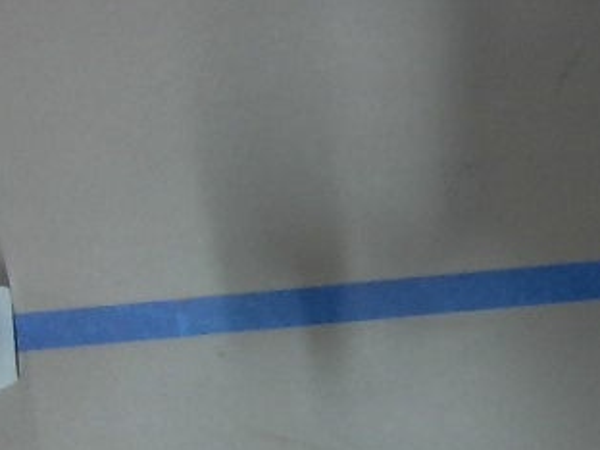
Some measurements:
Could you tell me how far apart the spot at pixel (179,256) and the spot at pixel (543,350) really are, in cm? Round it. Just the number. 9
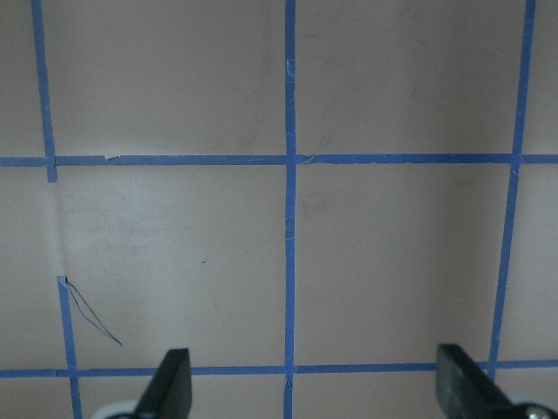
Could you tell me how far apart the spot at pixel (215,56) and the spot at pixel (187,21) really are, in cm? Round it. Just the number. 4
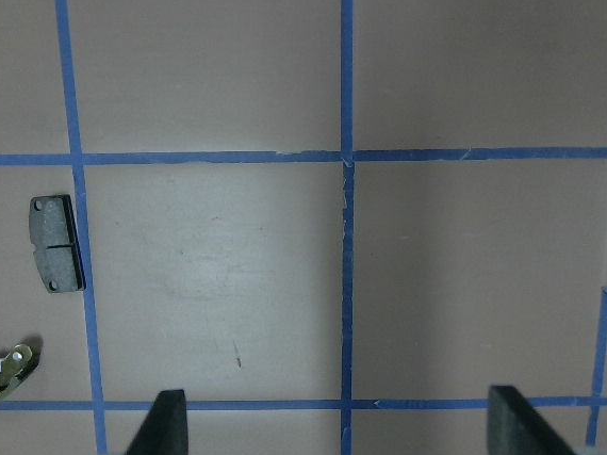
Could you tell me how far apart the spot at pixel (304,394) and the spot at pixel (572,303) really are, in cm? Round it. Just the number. 27
